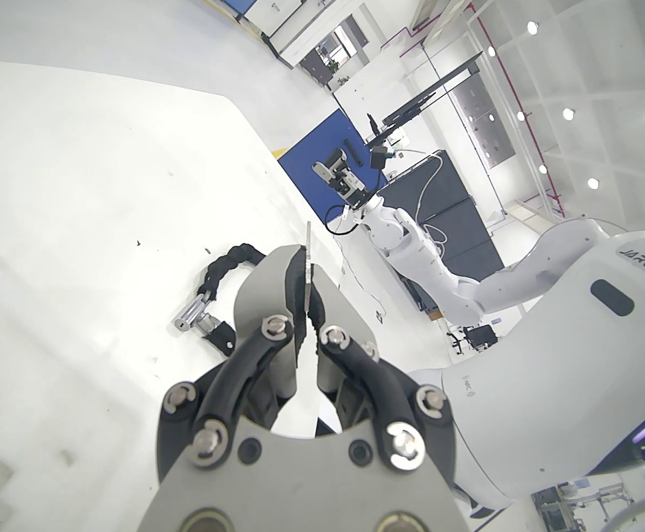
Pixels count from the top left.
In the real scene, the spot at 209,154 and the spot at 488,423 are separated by 657 mm, point to point.
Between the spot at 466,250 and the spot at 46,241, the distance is 4292 mm.
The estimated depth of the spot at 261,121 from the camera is 2730 mm.
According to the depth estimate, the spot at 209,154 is 502 mm from the camera.
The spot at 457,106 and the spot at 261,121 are 4669 mm apart.
